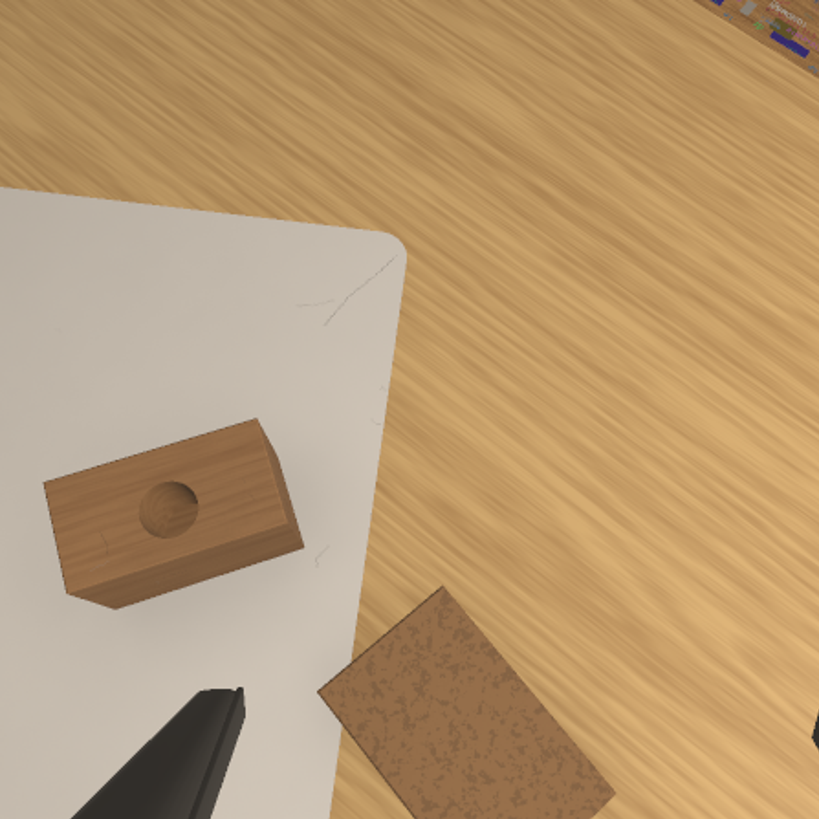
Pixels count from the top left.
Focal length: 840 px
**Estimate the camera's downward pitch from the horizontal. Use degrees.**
70 deg

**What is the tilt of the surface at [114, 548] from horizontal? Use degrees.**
0 deg

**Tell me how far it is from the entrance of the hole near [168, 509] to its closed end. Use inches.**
1 inch

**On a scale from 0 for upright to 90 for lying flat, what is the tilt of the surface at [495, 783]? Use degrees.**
90 deg

